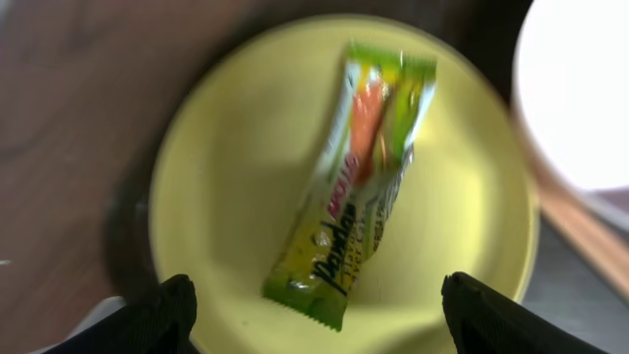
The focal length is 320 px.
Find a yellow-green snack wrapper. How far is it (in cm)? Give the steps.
Position in the image: (387, 89)
Edge pixels: (304, 314), (397, 52)
Size in the image = √((397 - 304)² + (314 - 52)²) = 278 px
Actual size ≈ 13.4 cm
Distance from the camera = focal length · actual size / size in the image = 320 · 13.4 / 278 = 15.4 cm
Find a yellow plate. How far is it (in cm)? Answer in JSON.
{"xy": [248, 133], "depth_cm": 18.6}
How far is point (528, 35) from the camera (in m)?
0.116
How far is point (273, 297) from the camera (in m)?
0.156
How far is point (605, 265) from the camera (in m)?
0.135
